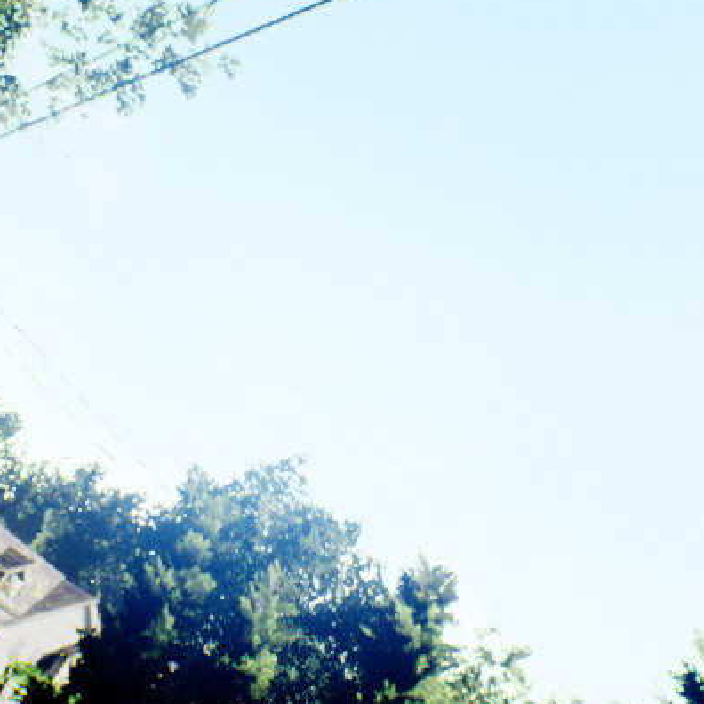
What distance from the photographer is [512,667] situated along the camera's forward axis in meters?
38.8

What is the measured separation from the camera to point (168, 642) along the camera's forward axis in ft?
61.7

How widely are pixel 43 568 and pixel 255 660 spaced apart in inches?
1652

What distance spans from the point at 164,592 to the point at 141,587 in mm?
818

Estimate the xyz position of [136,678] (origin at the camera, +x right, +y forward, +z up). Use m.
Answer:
(-6.59, 16.92, -9.62)

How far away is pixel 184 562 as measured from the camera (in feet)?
64.1

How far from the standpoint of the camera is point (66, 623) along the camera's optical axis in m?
46.7

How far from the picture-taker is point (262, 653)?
54.7 feet

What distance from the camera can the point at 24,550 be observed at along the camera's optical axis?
156 ft

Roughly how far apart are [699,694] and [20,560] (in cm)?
4646

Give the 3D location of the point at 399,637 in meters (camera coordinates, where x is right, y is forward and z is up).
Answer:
(1.02, 15.57, -7.33)

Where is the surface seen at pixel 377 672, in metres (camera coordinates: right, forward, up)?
(0.44, 14.53, -7.71)

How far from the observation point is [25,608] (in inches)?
1739

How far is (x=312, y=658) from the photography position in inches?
1111

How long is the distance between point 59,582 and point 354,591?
41.3 meters

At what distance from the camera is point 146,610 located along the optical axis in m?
19.1
